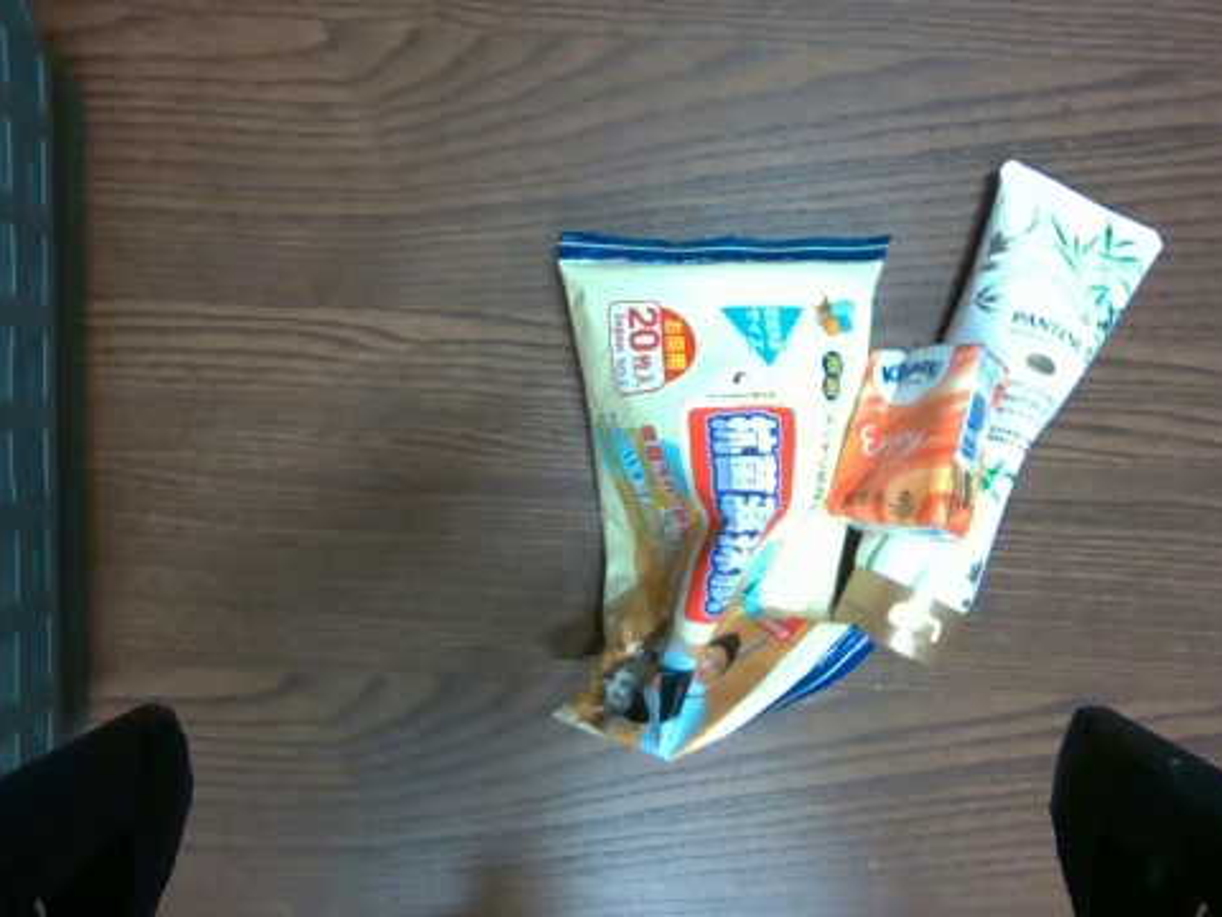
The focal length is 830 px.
Input: If the image were flipped horizontally, which would be further left, the snack pouch located at x=719, y=319 or the white Pantene tube located at x=1065, y=255?
Output: the white Pantene tube
Input: In the camera image, the snack pouch located at x=719, y=319 is present on which side of the orange packet located at x=905, y=482: right or left?
Output: left
